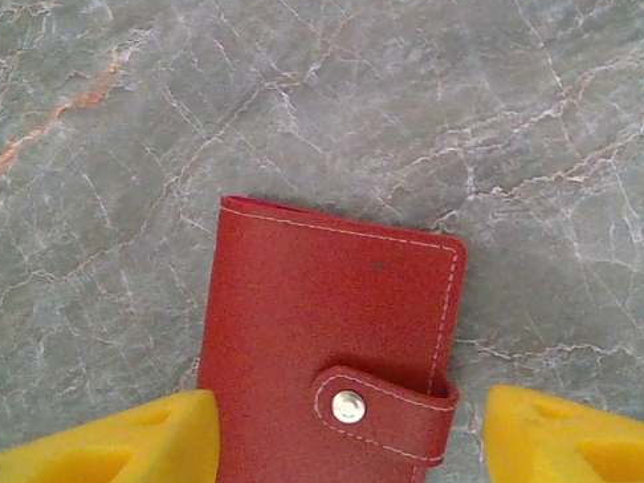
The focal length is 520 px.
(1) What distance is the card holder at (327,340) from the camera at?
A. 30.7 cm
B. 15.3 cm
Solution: B. 15.3 cm
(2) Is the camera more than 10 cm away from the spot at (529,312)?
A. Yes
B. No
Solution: A. Yes
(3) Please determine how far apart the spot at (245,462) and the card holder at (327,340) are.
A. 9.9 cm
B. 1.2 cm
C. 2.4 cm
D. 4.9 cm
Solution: D. 4.9 cm
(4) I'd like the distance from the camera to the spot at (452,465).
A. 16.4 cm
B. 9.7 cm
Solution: A. 16.4 cm
